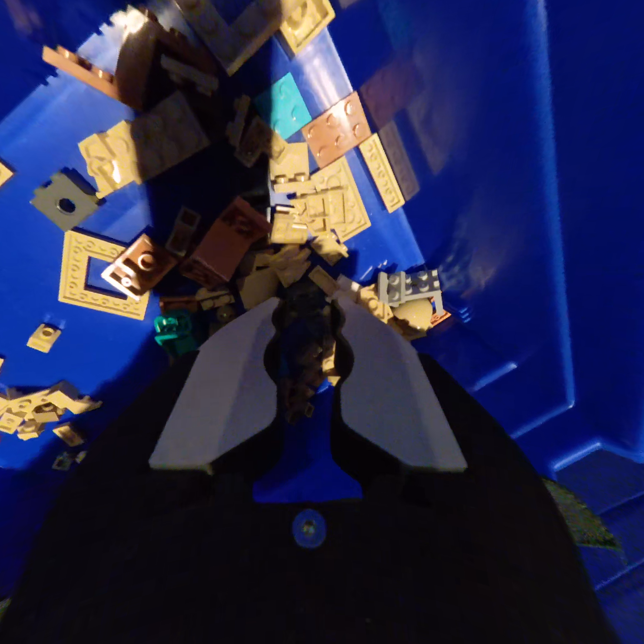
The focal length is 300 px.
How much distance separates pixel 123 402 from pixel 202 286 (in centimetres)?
8.3

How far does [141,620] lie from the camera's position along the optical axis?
0.039m

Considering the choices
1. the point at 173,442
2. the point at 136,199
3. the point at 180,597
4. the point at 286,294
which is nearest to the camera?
the point at 180,597

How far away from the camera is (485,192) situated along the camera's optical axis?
0.092 m

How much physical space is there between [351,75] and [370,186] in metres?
0.040

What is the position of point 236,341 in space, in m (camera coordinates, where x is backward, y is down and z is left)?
(-0.096, 0.006, 0.028)

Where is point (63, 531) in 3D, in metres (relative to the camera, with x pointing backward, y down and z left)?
(-0.050, 0.036, 0.045)

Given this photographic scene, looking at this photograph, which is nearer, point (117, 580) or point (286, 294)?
point (117, 580)

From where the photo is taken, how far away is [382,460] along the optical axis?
0.217 feet

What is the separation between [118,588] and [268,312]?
8.3 cm

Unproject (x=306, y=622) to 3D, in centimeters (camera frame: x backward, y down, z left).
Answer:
(-4.0, 4.1, 0.2)

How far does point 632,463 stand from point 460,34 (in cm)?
35.1

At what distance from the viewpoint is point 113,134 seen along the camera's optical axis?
9.7 cm

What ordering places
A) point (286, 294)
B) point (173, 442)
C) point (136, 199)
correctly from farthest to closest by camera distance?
point (286, 294), point (136, 199), point (173, 442)

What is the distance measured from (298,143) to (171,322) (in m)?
0.092

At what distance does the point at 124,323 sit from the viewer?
0.137m

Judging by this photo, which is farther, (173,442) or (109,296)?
(109,296)

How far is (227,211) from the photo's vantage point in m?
0.108

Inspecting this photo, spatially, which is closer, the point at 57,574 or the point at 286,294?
the point at 57,574

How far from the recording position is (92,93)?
0.309 feet

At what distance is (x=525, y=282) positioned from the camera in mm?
103

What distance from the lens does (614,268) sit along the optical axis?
0.239ft
